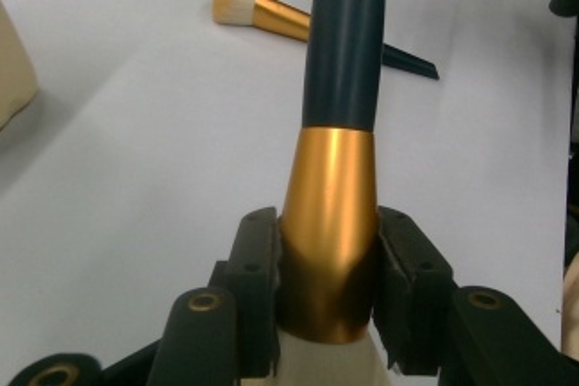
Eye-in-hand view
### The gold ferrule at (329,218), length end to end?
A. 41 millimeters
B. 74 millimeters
A

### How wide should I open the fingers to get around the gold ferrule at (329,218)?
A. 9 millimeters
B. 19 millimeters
B

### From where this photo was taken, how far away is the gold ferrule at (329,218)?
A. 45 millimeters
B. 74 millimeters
B

